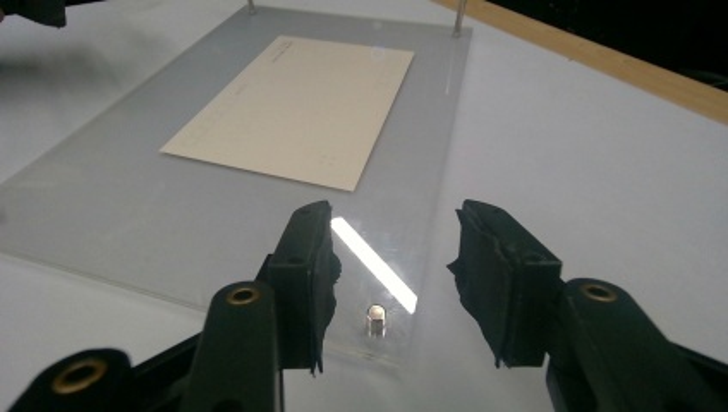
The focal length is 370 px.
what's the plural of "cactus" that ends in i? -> cacti
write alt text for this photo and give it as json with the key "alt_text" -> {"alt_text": "dark gripper fingers in front of a clear panel with a cream rectangle and a small shiny metal piece"}
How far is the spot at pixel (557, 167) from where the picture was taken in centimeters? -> Somewhere near 23.4 centimetres.
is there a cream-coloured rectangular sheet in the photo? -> yes, there's a flat cream-coloured rectangle in view.
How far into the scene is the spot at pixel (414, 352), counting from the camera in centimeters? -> About 15.6 centimetres from the camera.
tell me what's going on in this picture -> two dark gripper fingers reach in from the bottom over a pale surface. a clear, see-through panel is in front of them with a cream rectangle at it and a small shiny metal piece near its front corner. there's a light wood-coloured edge at the top right.
